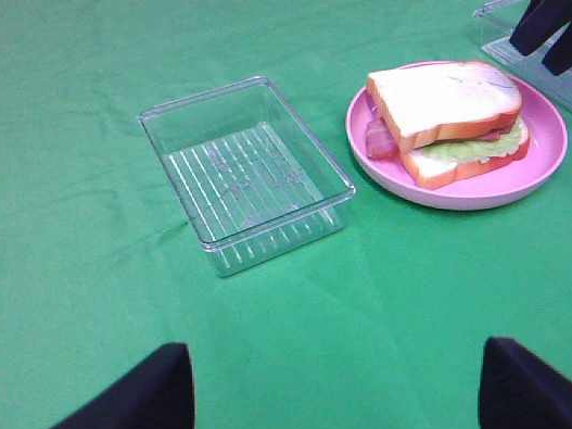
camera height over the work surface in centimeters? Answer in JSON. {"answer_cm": 35.7}
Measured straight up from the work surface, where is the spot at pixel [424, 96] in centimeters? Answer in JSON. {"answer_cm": 5.8}
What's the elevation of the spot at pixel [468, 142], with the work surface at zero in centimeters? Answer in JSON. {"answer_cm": 2.8}
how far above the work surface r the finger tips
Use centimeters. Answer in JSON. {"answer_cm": 24.4}
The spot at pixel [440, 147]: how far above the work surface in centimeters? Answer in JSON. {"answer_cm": 2.7}
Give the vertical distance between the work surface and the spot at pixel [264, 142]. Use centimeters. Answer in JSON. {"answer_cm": 0.0}
